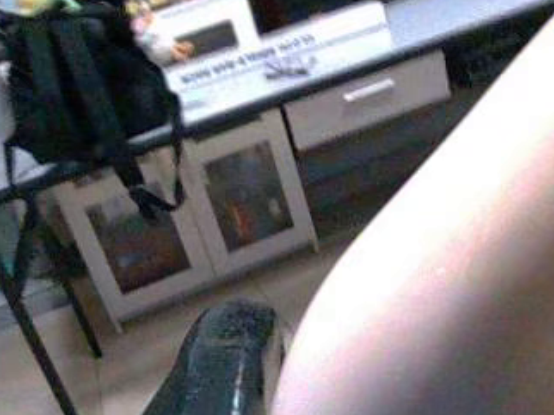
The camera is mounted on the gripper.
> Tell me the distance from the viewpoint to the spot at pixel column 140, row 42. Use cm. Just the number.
124.0
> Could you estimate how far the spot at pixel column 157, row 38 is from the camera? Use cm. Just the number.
127.4
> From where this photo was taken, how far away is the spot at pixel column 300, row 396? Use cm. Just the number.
6.1
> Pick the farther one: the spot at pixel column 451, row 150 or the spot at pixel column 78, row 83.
spot at pixel column 78, row 83
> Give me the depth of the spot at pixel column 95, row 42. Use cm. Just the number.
117.1
